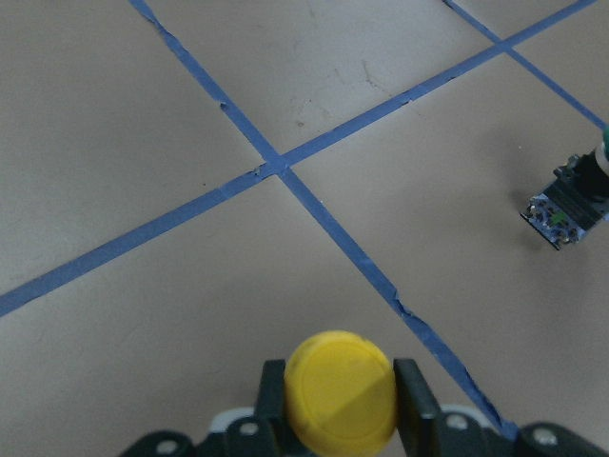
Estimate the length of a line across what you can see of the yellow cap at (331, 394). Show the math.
Physical size ≈ 3.4 cm
Edges: (285, 394), (395, 394)
Apparent size = 395 − 285 = 110 px
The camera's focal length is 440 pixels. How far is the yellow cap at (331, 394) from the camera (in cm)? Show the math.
Distance from the camera = focal length × physical size / apparent size = 440 × 3.4 / 110 = 13.6 cm
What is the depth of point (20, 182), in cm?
24.2
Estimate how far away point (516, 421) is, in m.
0.216
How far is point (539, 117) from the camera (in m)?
0.332
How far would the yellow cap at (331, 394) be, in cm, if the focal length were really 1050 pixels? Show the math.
Distance from the camera = focal length × physical size / apparent size = 1050 × 3.4 / 110 = 32.5 cm
